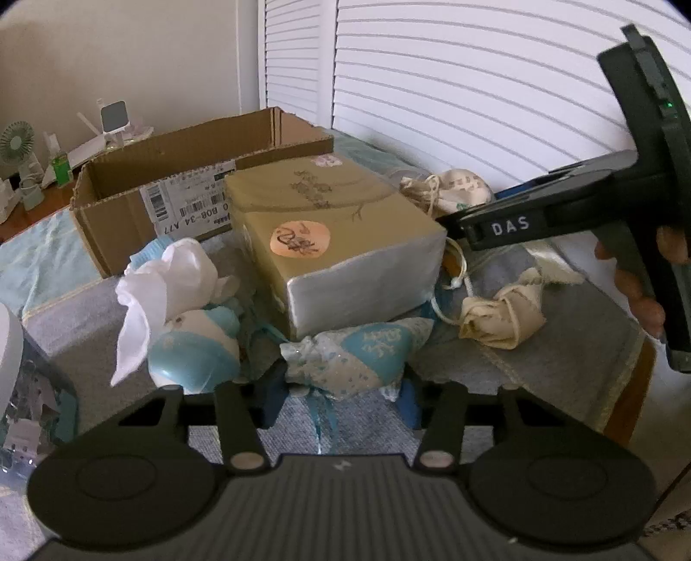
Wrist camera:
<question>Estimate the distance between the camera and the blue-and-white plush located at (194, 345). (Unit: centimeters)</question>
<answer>I'd say 13.0 centimeters.</answer>
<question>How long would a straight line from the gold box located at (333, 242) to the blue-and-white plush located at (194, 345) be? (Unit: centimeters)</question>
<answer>Best guess: 8.0 centimeters.</answer>
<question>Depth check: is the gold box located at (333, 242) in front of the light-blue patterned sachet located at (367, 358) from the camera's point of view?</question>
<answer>Nope.</answer>
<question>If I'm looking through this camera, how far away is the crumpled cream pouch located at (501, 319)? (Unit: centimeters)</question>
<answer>Close to 16.7 centimeters.</answer>
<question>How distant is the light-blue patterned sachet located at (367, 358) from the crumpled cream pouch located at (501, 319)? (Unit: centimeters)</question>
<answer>Estimated: 9.2 centimeters.</answer>
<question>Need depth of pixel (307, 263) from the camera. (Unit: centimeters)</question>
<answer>14.3 centimeters or so.</answer>
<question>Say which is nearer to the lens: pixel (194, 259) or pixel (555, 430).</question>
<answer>Going with pixel (555, 430).</answer>
